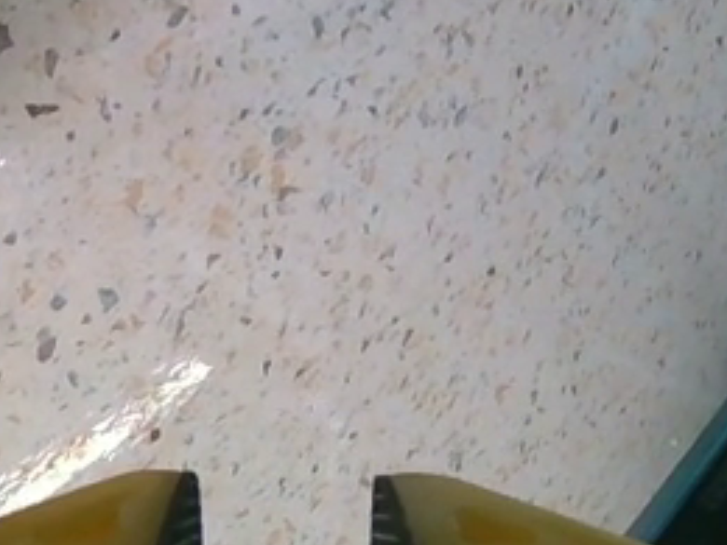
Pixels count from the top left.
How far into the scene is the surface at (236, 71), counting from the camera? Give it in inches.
5.4 inches.
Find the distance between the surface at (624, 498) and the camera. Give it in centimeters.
33.4 centimeters.
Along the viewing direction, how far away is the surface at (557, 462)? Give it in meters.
0.281 meters.
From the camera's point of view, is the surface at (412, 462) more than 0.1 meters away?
Yes.
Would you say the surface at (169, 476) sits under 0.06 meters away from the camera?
No.
